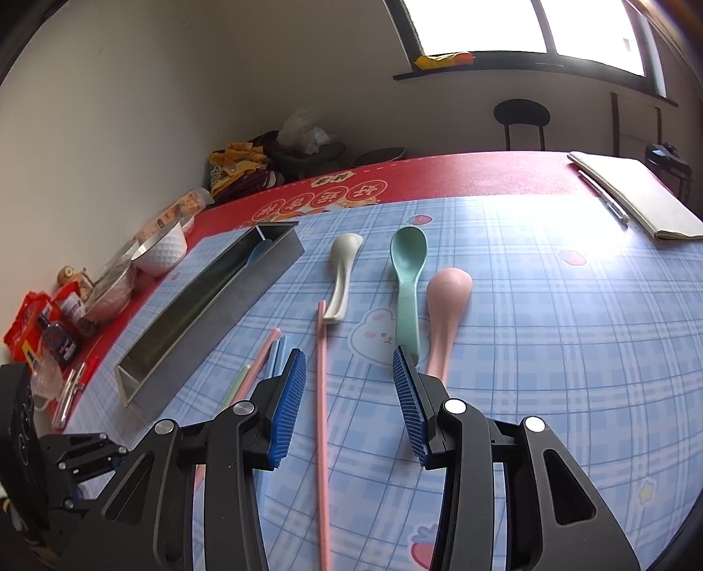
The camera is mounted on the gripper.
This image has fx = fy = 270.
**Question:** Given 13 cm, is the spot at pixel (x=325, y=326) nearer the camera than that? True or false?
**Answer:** False.

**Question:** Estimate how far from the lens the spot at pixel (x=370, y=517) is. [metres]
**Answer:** 0.109 m from the camera.

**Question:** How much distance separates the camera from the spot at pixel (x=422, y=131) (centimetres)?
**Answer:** Maybe 100.9 cm.

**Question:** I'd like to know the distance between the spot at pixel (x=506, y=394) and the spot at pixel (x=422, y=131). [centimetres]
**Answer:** The distance is about 118.5 cm.

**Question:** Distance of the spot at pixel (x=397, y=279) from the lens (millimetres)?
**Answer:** It's roughly 226 mm from the lens.

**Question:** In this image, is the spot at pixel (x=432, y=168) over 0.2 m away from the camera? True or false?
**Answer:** True.

